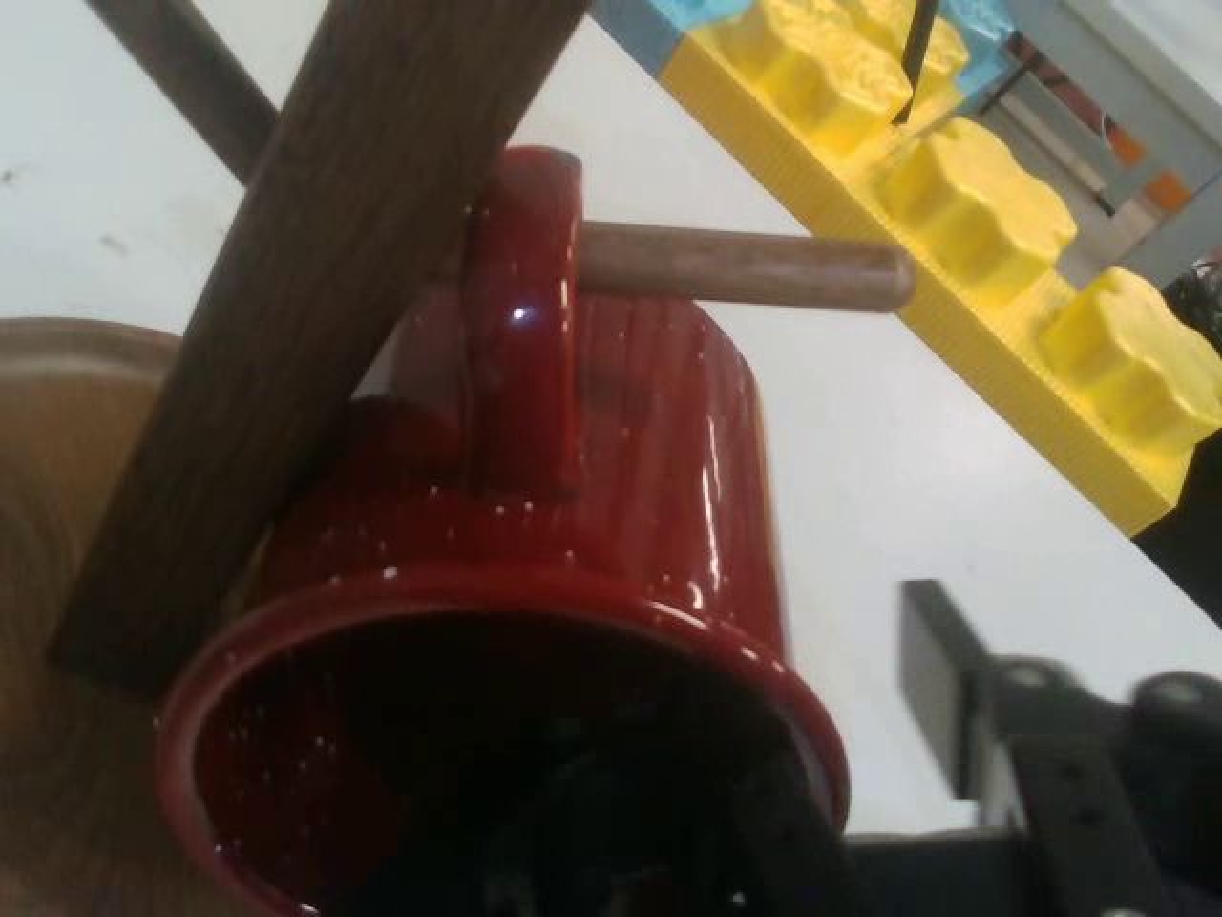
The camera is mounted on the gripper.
### Could you tell me how long the handle near (520, 258) is in the real world?
Around 5 cm long.

### What depth does the camera see the mug at?
Estimated at 14 cm.

